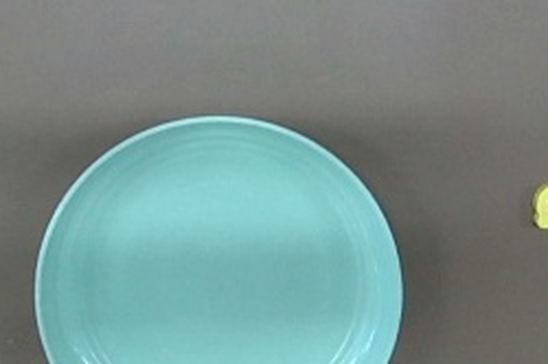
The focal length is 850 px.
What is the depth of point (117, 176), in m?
0.460
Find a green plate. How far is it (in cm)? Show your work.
Position in the image: (220, 279)
Endpoints: (36, 293), (400, 293)
Size in the image = 400 - 36 = 364 px
Physical size ≈ 19.6 cm
Distance = focal length * physical size / size in the image = 850 * 19.6 / 364 = 45.8 cm
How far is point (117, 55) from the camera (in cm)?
47.0
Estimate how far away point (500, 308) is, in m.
0.488
